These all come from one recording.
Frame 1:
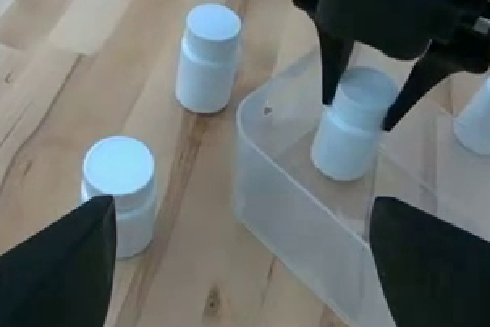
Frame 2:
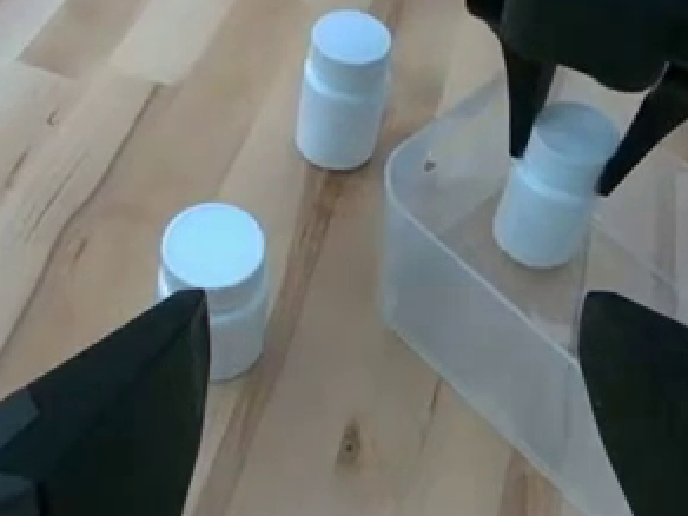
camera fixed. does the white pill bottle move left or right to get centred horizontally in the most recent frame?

left

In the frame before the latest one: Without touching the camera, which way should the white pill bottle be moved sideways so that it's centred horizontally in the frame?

left

